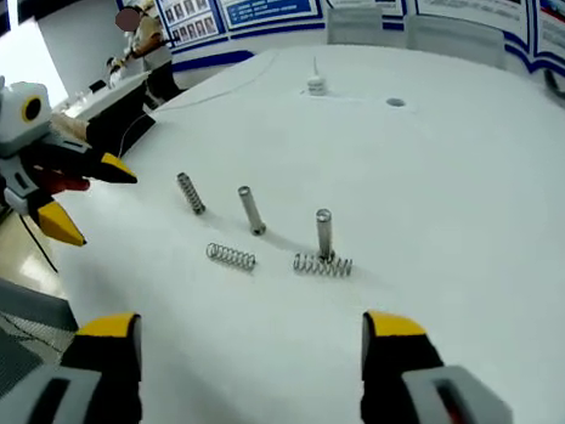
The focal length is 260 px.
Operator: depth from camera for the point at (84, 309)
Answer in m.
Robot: Approx. 0.224 m.
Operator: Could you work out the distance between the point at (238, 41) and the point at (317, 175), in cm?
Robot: Approx. 279.9 cm.
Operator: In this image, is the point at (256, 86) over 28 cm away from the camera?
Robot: Yes.
